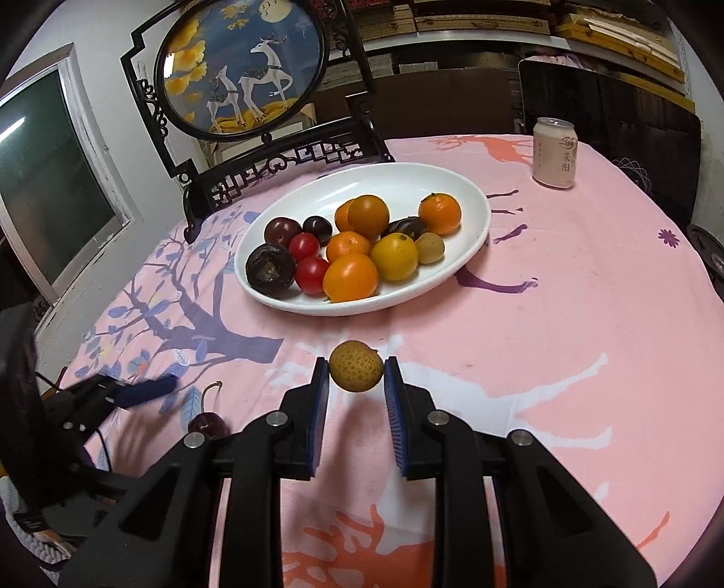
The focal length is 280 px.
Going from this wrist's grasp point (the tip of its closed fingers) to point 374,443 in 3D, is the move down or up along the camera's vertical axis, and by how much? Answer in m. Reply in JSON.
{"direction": "down", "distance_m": 0.048}

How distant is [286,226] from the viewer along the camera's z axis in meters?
0.265

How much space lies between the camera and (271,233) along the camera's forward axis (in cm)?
26.8

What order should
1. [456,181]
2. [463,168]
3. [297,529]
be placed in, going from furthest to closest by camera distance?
[463,168] → [456,181] → [297,529]

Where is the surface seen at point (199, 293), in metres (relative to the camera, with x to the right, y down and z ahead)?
(-0.190, -0.002, 0.294)

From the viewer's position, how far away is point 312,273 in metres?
0.215

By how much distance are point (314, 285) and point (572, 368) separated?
0.197 m

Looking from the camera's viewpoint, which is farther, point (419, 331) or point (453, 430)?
point (419, 331)

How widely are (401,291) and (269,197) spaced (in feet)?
1.227

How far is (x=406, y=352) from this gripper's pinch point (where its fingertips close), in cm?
5.9

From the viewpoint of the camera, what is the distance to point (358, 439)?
147 millimetres

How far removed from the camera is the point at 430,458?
65 mm

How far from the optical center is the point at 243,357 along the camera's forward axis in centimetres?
21.2

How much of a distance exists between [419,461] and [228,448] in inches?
2.21

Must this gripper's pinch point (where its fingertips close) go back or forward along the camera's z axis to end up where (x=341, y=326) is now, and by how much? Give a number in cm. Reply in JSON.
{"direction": "forward", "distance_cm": 8.1}

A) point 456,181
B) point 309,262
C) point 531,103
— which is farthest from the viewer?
point 531,103

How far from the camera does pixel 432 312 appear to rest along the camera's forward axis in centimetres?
20.1

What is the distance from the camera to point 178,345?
0.240 metres

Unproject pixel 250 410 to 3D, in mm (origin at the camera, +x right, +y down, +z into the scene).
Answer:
(-76, 82, 175)

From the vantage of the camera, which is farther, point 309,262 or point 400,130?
point 400,130

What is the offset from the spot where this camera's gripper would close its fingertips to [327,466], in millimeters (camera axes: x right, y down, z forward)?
(-19, 62, 9)

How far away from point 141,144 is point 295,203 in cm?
124.0

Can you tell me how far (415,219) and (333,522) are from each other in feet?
0.747

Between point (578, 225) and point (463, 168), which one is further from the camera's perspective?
point (463, 168)

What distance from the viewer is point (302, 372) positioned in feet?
0.622

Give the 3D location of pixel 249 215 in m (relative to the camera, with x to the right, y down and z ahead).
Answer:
(-0.175, -0.128, 0.411)

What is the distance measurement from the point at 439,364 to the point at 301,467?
0.413 feet
